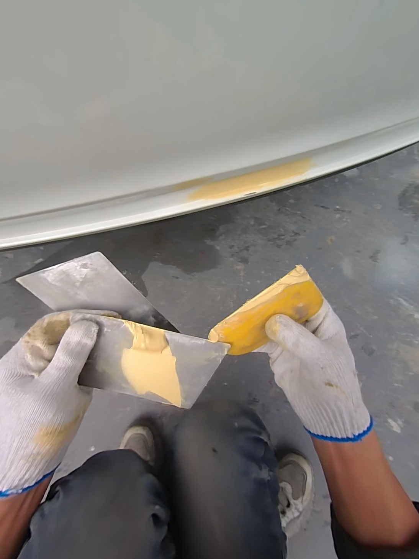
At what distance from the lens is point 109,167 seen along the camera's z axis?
204 millimetres

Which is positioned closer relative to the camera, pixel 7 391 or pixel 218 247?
pixel 7 391

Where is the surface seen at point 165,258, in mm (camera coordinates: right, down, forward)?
(-131, -62, 654)

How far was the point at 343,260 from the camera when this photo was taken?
642 mm

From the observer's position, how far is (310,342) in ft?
0.604

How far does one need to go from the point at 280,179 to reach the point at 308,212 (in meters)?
0.492

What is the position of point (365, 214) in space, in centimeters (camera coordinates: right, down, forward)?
(48.3, -20.0, 67.7)

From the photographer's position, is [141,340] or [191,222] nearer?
[141,340]

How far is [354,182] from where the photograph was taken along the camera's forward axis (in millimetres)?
695

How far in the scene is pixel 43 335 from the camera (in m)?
0.185

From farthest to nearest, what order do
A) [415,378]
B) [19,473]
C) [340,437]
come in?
[415,378] > [340,437] > [19,473]

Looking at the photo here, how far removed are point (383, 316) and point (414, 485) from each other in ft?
1.306

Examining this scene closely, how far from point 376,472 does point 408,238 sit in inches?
27.86

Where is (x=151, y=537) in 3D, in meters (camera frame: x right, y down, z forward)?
(-0.054, 0.240, 0.205)

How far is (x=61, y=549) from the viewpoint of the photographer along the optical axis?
17.8 cm

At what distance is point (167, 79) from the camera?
0.660 feet

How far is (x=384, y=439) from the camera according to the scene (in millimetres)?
546

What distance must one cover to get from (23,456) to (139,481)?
0.395 ft

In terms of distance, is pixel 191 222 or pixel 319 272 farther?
pixel 191 222

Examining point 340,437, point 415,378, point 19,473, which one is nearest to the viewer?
point 19,473

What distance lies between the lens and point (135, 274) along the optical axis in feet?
2.110

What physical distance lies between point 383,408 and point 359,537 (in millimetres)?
463

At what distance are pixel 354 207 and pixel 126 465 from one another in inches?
32.21
